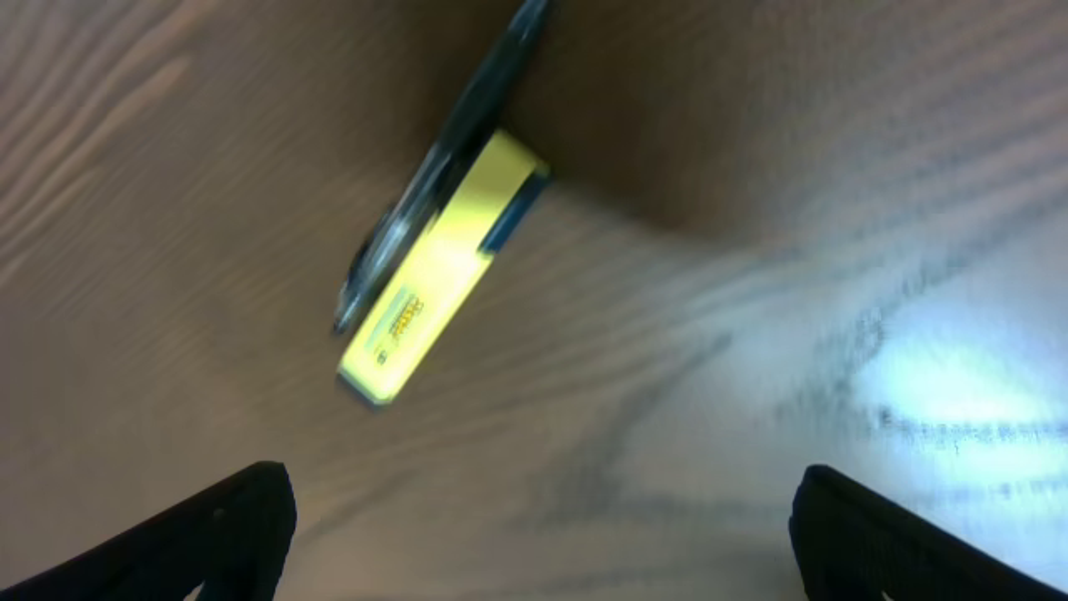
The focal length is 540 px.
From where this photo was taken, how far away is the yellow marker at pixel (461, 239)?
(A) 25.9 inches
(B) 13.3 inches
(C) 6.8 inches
C
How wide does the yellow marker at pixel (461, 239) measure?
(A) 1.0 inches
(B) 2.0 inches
A
